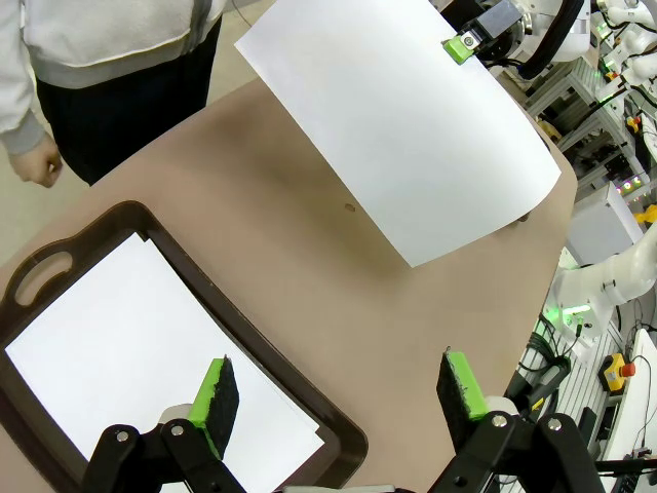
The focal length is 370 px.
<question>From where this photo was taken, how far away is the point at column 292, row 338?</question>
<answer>Roughly 0.409 metres from the viewpoint.</answer>
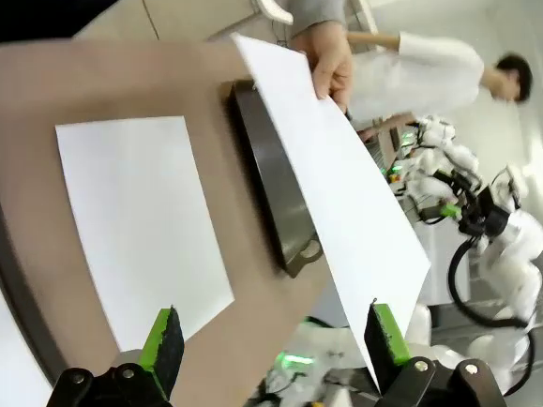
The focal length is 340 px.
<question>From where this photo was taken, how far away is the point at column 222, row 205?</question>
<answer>Roughly 0.535 metres from the viewpoint.</answer>
